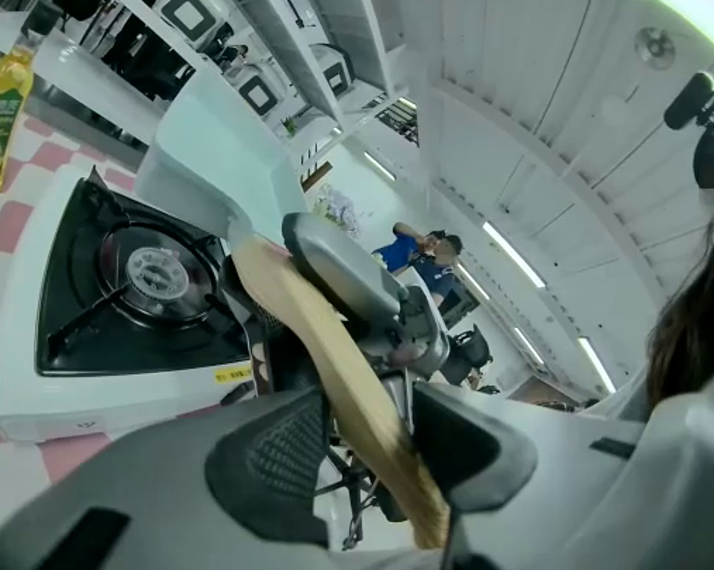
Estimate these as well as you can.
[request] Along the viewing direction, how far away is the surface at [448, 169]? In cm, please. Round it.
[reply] 309
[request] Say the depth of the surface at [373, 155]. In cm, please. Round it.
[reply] 474
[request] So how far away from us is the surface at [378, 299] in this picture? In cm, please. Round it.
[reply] 11
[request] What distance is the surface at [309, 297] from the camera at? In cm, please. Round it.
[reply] 9
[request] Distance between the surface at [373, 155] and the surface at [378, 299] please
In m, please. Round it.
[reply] 5.65
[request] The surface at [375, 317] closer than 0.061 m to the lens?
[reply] No
